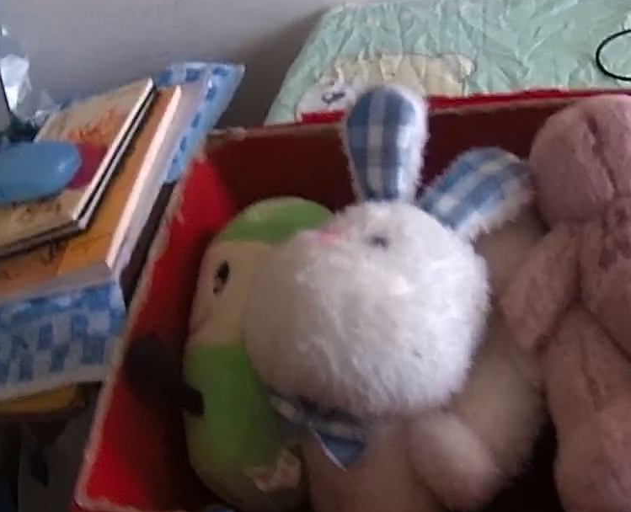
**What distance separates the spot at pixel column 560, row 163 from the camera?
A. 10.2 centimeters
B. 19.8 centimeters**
B

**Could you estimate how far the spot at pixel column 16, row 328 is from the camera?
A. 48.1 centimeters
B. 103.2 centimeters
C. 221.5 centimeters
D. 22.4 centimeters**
A

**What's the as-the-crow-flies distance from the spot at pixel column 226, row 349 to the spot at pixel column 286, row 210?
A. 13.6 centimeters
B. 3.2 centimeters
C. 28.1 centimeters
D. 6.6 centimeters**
D

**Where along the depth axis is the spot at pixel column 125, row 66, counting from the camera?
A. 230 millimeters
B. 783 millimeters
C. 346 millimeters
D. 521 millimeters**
B

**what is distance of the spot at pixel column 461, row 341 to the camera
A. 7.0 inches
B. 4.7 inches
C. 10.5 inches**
A

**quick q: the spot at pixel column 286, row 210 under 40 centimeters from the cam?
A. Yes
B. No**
A

